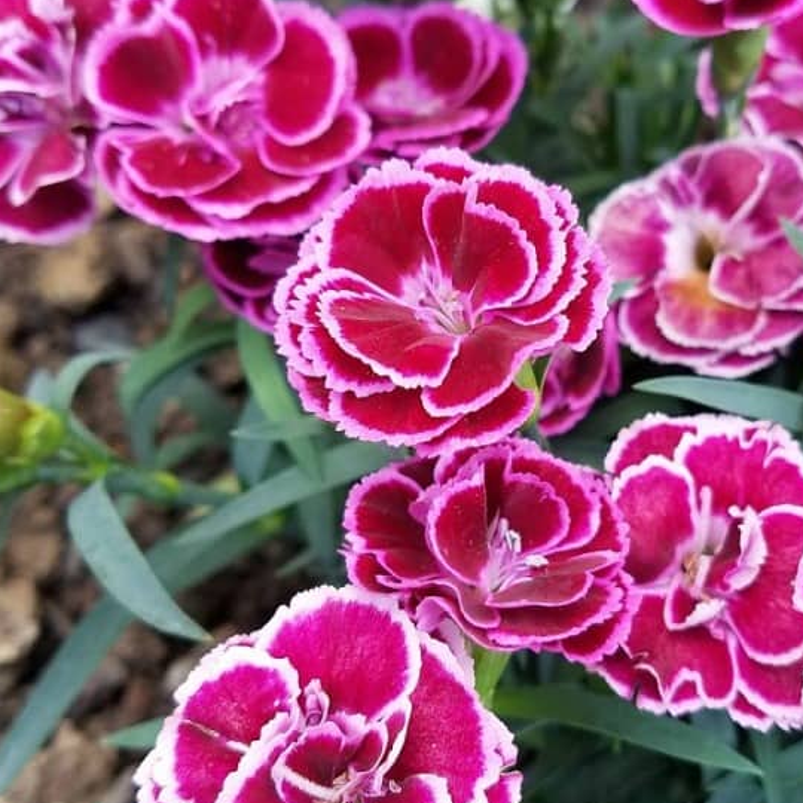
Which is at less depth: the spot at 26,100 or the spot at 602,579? the spot at 602,579
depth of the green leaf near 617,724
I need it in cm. 24.7 cm
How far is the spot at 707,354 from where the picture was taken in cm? 26.8 cm
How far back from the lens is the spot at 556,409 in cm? 25.7 cm
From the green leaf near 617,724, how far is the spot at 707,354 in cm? 5.7 cm
